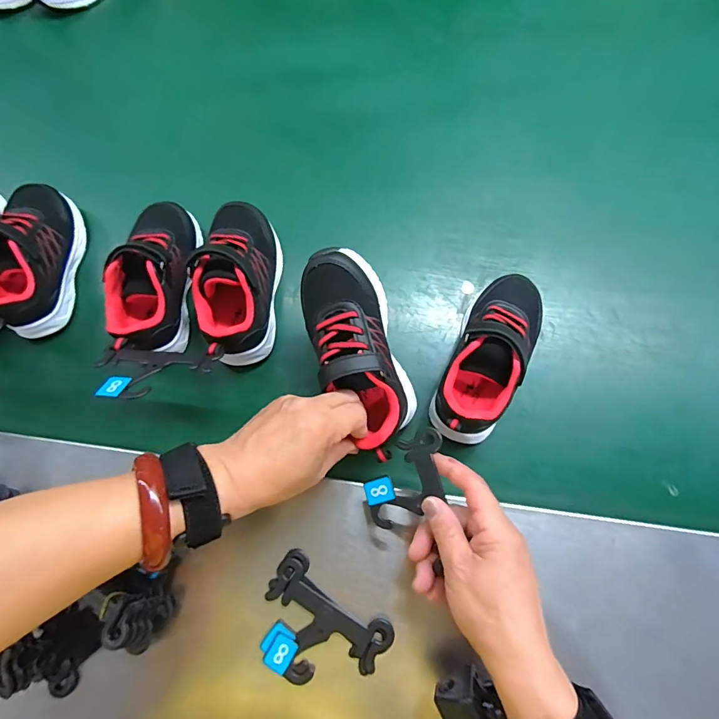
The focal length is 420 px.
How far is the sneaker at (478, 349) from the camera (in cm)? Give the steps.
Edge pixels: (526, 277), (455, 442)
Actual size across the view ~ 16.4 cm
Size in pixels = sqrt((526 - 455)**2 + (442 - 277)**2) = 180 px
Distance = focal length * actual size / size in pixels = 420 * 16.4 / 180 = 38.3 cm
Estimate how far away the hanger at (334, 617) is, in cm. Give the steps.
Edge pixels: (267, 586), (374, 673)
Actual size across the view ~ 11.0 cm
Size in pixels = sqrt((374 - 267)**2 + (673 - 586)**2) = 138 px
Distance = focal length * actual size / size in pixels = 420 * 11.0 / 138 = 33.5 cm
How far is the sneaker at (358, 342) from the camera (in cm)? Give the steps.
Edge pixels: (321, 249), (387, 459)
Actual size across the view ~ 18.3 cm
Size in pixels = sqrt((387 - 321)**2 + (459 - 249)**2) = 220 px
Distance = focal length * actual size / size in pixels = 420 * 18.3 / 220 = 34.9 cm
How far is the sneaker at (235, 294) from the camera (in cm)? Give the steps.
Edge pixels: (235, 201), (235, 367)
Actual size across the view ~ 16.0 cm
Size in pixels = 367 - 201 = 166 px
Distance = focal length * actual size / size in pixels = 420 * 16.0 / 166 = 40.5 cm
